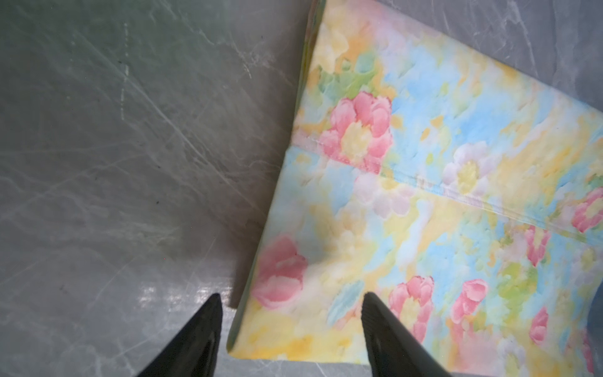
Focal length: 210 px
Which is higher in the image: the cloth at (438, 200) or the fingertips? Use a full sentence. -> The cloth at (438, 200) is higher in the image.
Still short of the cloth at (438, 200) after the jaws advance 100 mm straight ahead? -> No.
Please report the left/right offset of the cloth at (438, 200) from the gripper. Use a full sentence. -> For the fingers to line up with the cloth at (438, 200), the hand should shift 9.0 cm right.
